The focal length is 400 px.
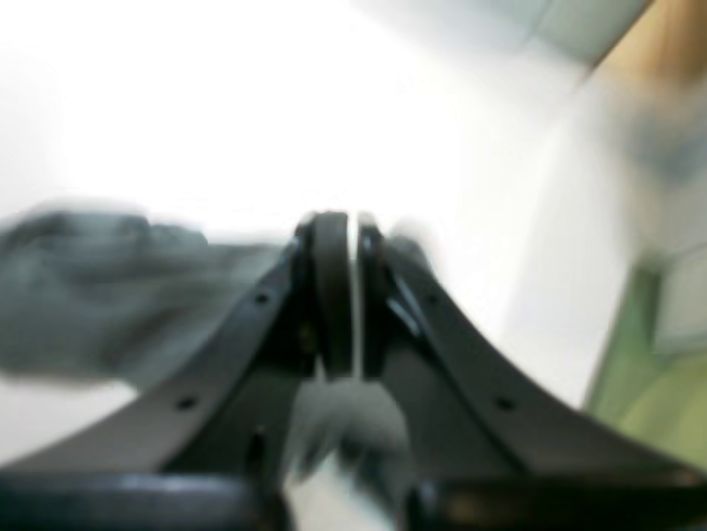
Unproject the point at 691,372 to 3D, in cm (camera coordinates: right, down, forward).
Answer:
(37.7, 11.9, 45.0)

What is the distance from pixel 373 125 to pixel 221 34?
7.94 inches

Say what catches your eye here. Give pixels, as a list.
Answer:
- t-shirt (46,295)

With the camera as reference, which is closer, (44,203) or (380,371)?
(380,371)

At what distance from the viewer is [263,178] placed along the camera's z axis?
413 millimetres

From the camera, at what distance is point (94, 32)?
423 millimetres

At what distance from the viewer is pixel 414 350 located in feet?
0.262

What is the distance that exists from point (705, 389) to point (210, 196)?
0.572 meters

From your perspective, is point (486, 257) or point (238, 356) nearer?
point (238, 356)

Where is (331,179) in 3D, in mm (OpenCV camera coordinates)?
(-23, -91, 429)

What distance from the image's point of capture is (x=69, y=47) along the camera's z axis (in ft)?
1.351

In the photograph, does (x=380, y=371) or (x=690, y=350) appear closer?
(x=380, y=371)

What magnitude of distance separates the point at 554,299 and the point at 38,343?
1.596 ft

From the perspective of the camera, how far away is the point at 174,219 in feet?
1.246

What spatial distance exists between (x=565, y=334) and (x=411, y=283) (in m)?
0.412

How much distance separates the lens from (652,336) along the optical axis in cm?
45.3

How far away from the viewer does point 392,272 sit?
9.1 centimetres

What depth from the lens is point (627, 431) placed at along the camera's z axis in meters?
0.410
